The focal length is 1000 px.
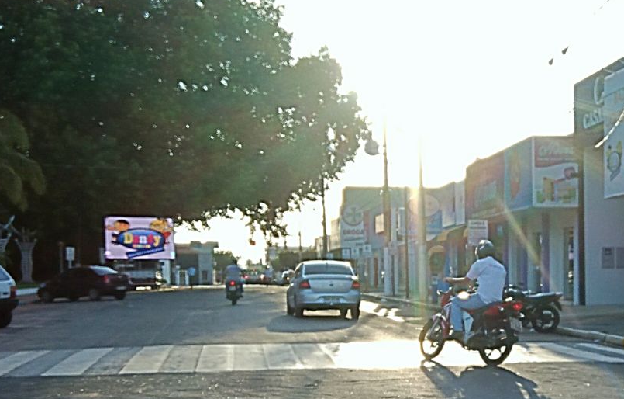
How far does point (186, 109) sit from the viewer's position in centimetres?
4975

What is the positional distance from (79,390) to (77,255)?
47.2 meters

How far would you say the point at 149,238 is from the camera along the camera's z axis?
2337 inches

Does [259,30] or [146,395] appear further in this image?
[259,30]

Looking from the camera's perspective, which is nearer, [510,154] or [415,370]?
[415,370]

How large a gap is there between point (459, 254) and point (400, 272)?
431 inches

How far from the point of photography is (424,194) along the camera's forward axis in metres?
39.2

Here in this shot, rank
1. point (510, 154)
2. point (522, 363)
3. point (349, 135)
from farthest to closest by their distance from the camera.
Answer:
1. point (349, 135)
2. point (510, 154)
3. point (522, 363)

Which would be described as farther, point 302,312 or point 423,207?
point 423,207

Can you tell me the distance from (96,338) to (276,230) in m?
43.0

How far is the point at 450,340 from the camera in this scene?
14.7 m

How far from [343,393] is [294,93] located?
44.6 m

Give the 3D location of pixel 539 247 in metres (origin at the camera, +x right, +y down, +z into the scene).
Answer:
(7.81, 1.63, 33.88)

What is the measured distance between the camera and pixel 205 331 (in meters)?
20.6

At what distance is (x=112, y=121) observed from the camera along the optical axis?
4883 centimetres

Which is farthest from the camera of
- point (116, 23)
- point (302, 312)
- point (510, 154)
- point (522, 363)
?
point (116, 23)

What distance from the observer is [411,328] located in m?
22.4

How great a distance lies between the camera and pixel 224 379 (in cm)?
1257

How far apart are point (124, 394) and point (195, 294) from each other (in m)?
37.9

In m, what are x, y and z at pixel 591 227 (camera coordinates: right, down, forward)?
(8.27, 0.83, 29.13)

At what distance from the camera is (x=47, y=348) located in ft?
58.0

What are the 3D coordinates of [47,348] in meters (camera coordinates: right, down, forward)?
(-4.53, 2.57, 17.49)

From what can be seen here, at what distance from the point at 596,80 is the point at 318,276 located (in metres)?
10.8
